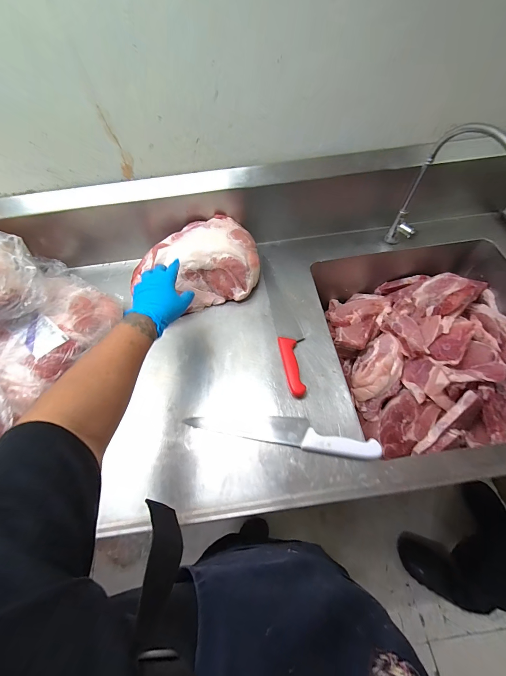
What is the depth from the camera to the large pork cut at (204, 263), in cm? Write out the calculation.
Opposite edges: (133, 270), (260, 270)
True size parallel to the image plane ≈ 31.8 cm
Apparent size = 260 - 133 = 127 px
Focal length ≈ 280 px
Depth = focal length * true size / apparent size = 280 * 31.8 / 127 = 70.1 cm
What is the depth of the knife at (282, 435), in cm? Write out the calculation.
Opposite edges: (187, 418), (382, 456)
True size parallel to the image plane ≈ 38.0 cm
Apparent size = sqrt((382 - 187)^2 + (456 - 418)^2) = 199 px
Depth = focal length * true size / apparent size = 280 * 38.0 / 199 = 53.5 cm
